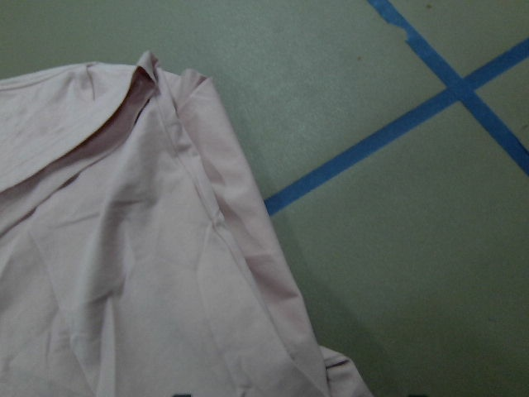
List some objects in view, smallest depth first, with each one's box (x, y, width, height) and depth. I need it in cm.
- blue tape: [264, 0, 265, 216], 21.9 cm
- light pink cloth: [0, 53, 371, 344], 22.0 cm

